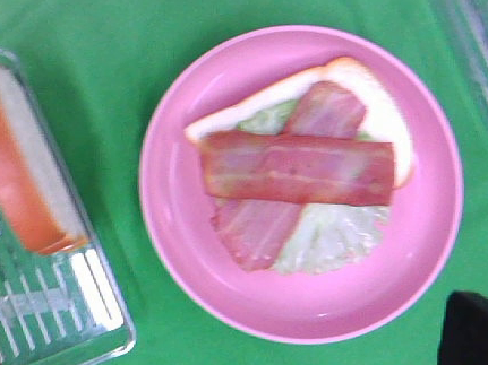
Query: Turning the camera which way, left or right, would succeed in moving the plate located at column 339, row 305 toward the centre of the frame?
Result: right
Query: Which side border of the image, right or left, has more space between it and the plate located at column 339, row 305?
Result: left
